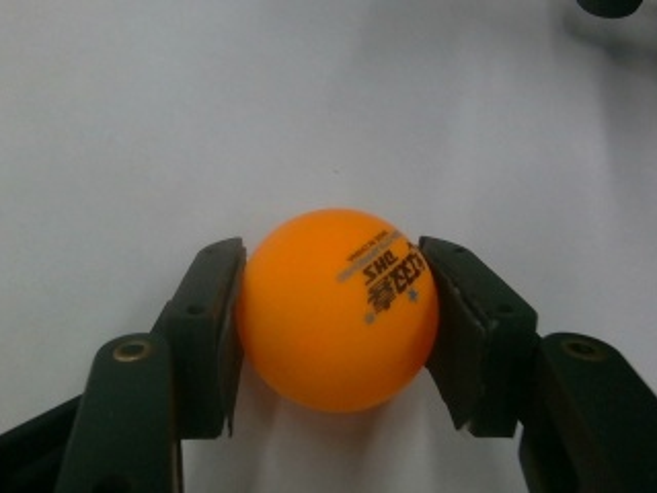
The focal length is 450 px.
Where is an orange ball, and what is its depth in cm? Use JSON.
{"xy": [337, 307], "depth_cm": 6.4}
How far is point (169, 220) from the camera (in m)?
0.127
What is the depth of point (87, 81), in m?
0.153
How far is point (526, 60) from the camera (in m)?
0.187
